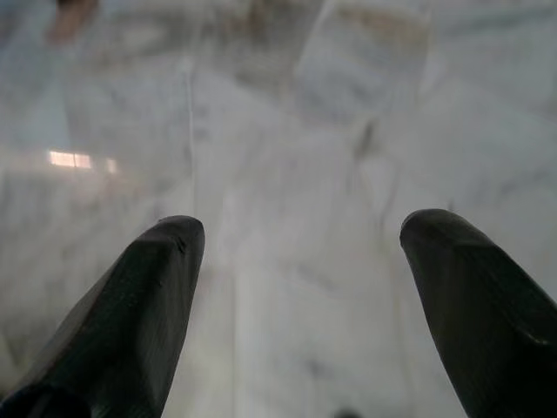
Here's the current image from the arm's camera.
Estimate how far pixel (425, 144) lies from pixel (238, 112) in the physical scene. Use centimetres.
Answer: 46.5
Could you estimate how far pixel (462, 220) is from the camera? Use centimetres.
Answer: 9.2
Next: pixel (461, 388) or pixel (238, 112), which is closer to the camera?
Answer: pixel (461, 388)
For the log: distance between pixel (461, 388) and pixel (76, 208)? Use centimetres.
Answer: 96.0
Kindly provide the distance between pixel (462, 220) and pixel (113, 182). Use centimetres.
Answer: 90.7
